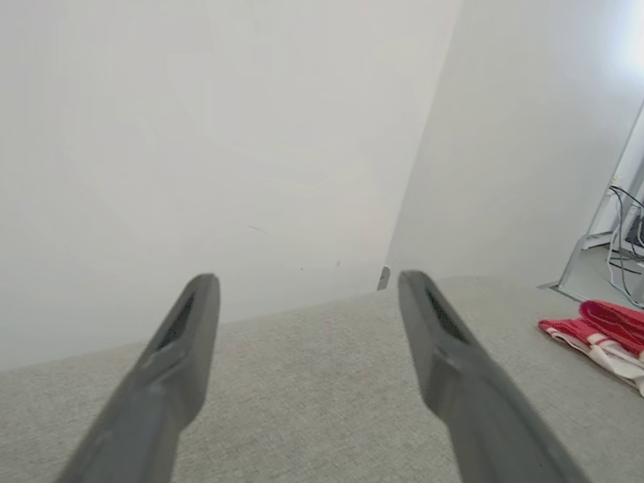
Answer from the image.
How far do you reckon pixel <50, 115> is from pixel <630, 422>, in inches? 19.1
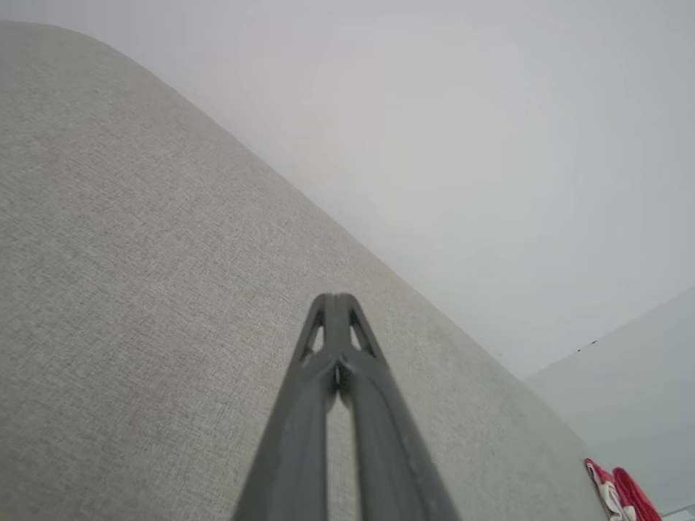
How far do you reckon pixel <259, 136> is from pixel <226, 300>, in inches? 16.4
